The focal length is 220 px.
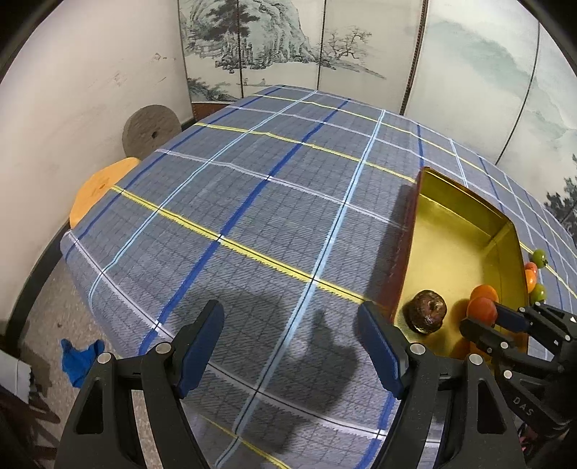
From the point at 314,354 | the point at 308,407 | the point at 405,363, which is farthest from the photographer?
the point at 314,354

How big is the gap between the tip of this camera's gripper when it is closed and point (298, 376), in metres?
0.071

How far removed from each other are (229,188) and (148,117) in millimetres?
1394

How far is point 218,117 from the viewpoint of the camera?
41.0cm

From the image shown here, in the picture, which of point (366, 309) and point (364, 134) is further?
point (364, 134)

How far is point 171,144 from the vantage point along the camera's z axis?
34.3 centimetres

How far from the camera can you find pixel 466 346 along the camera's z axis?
15.4cm

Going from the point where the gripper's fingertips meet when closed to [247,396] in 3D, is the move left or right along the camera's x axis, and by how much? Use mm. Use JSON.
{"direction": "left", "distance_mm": 31}

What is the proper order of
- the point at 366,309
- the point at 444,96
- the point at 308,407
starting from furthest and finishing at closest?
the point at 444,96 > the point at 308,407 > the point at 366,309

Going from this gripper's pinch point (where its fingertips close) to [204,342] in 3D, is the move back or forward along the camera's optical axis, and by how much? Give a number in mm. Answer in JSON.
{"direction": "back", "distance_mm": 47}

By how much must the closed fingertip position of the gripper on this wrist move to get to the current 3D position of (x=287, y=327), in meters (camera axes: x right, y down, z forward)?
(-0.001, 0.034, 0.043)

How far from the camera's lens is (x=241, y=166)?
0.971ft

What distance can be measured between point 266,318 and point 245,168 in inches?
8.22

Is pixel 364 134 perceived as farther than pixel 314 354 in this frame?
Yes

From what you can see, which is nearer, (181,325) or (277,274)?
(181,325)

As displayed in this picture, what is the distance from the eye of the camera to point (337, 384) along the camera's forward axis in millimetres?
145

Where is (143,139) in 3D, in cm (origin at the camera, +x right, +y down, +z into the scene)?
(-96.1, -69.2, 111.0)

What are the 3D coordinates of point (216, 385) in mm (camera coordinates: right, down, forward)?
(-57, 110, 140)

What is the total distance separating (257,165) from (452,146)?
0.505 metres

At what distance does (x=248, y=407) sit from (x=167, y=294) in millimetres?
124

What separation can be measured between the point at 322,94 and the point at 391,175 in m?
0.406

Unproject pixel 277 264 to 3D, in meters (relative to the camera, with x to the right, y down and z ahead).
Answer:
(-0.011, 0.019, 0.208)

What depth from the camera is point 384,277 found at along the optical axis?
202 millimetres

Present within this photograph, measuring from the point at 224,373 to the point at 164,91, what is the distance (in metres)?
1.746

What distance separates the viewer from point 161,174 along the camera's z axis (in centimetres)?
28.8

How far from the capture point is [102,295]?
17.2 centimetres

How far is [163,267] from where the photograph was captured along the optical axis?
199mm
